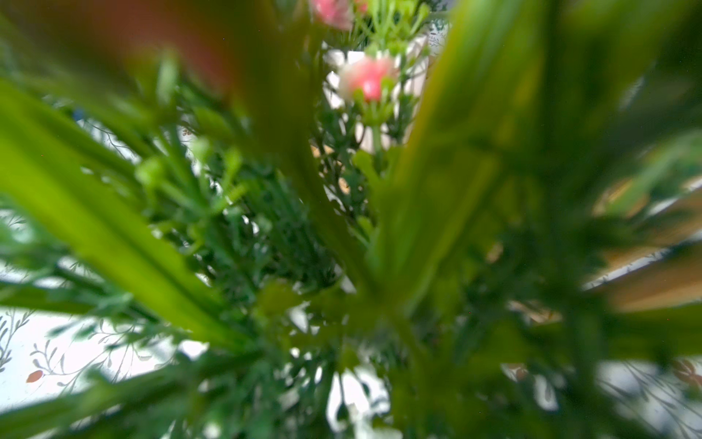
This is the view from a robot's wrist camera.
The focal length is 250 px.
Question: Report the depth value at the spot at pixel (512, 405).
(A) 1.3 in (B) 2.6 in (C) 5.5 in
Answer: (B) 2.6 in

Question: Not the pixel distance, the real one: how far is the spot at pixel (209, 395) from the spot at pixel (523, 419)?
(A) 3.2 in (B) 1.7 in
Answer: (A) 3.2 in

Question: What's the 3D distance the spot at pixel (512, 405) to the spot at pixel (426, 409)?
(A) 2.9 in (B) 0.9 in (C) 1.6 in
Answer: (B) 0.9 in

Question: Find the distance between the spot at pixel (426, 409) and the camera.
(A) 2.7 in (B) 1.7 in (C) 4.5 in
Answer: (A) 2.7 in

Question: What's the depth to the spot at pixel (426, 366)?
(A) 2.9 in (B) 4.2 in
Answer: (A) 2.9 in

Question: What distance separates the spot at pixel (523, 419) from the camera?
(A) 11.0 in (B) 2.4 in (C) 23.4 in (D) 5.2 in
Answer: (B) 2.4 in

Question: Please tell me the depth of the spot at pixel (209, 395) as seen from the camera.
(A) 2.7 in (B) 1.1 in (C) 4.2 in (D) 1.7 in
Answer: (A) 2.7 in

